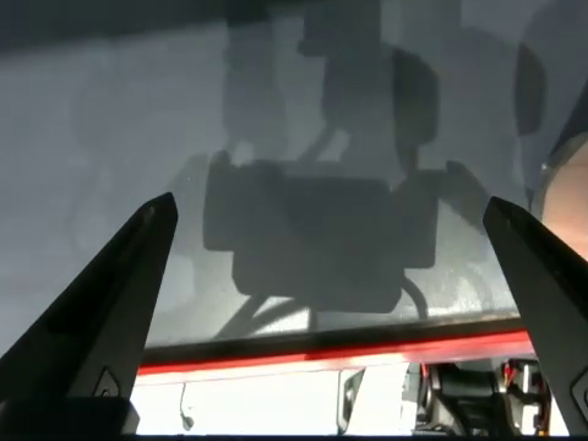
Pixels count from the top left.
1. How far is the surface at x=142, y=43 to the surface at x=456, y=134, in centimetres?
My estimate is 13.3 centimetres.
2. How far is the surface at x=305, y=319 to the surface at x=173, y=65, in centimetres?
My estimate is 11.9 centimetres.
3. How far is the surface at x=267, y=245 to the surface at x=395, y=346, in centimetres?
My estimate is 6.7 centimetres.
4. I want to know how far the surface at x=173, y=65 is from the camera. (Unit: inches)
Around 6.7 inches.
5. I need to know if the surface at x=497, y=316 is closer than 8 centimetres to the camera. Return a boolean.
False
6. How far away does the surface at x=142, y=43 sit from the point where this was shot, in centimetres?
Approximately 17.0 centimetres.
